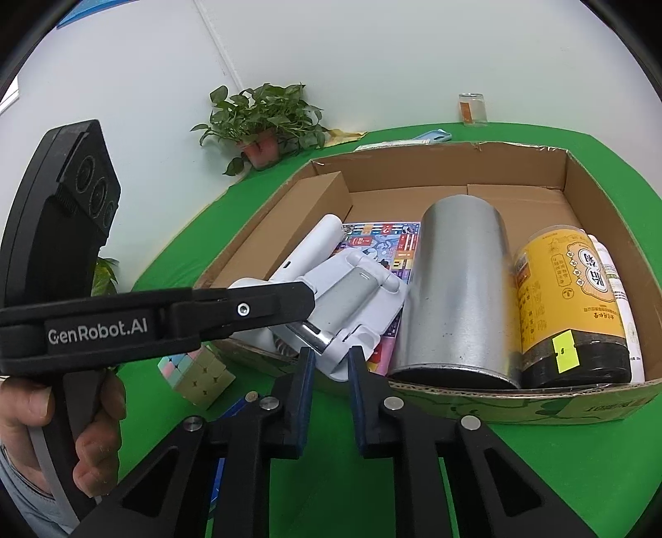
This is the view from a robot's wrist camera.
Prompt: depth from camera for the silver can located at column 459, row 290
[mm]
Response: 134 mm.

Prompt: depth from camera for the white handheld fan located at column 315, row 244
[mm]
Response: 239 mm.

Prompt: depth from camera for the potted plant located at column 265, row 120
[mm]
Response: 691 mm.

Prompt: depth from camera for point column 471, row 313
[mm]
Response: 120 mm.

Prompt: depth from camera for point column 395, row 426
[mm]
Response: 68 mm.

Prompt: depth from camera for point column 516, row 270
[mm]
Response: 155 mm.

